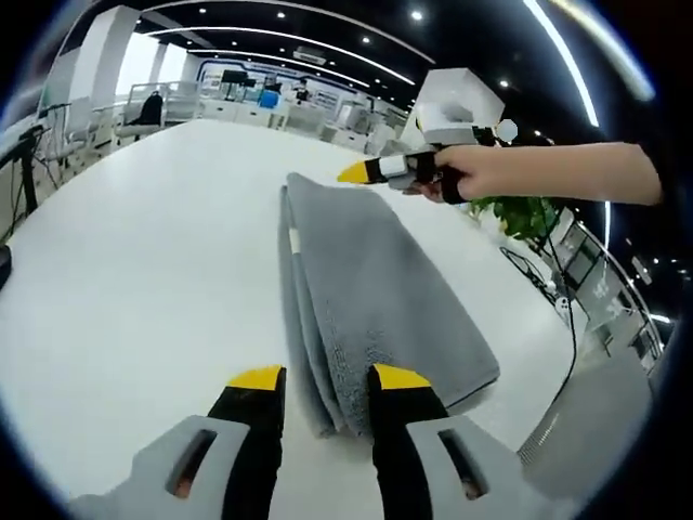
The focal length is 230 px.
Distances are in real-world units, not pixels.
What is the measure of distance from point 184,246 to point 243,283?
0.069 m

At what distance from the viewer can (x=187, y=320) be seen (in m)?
0.121

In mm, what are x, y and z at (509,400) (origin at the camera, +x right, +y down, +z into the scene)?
(169, 135, 147)

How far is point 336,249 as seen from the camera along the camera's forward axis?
21.1cm

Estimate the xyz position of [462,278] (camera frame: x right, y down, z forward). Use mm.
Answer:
(191, 24, 314)

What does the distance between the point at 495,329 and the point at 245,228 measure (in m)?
0.321

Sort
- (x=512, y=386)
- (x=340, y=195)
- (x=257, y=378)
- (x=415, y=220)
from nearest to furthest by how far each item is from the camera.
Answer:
(x=257, y=378), (x=512, y=386), (x=340, y=195), (x=415, y=220)

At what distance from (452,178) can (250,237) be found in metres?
0.245

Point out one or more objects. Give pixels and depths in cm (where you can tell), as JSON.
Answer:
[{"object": "white desk", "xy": [130, 249]}, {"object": "towel", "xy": [374, 282], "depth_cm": 19.1}]

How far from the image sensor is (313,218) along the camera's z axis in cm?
24.8

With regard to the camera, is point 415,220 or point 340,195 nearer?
point 340,195

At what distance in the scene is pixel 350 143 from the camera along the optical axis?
8.551 feet

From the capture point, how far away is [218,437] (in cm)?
4.6

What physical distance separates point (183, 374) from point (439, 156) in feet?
1.021

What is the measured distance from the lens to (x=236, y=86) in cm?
390.2

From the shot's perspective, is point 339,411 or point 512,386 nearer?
point 339,411

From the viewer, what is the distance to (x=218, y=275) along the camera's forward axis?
0.160 m

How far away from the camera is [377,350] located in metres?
0.137
